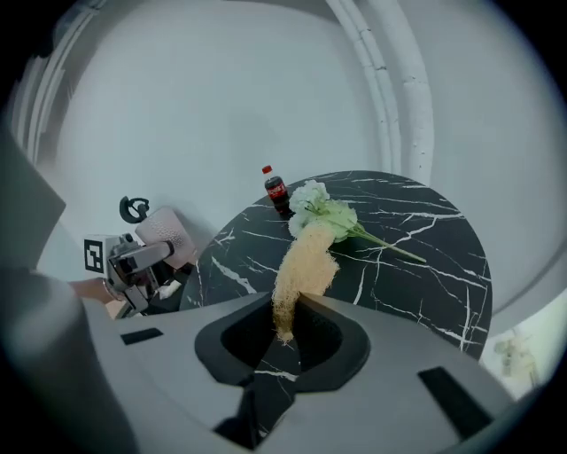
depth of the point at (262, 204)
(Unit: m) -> 0.591 m.
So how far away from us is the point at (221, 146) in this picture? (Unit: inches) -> 25.7 in.
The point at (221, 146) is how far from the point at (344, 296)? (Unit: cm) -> 86.3 cm.
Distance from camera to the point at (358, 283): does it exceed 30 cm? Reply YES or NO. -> NO.
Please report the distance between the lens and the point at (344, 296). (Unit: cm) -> 18.7 cm.
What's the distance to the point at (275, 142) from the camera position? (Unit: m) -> 0.671 m.
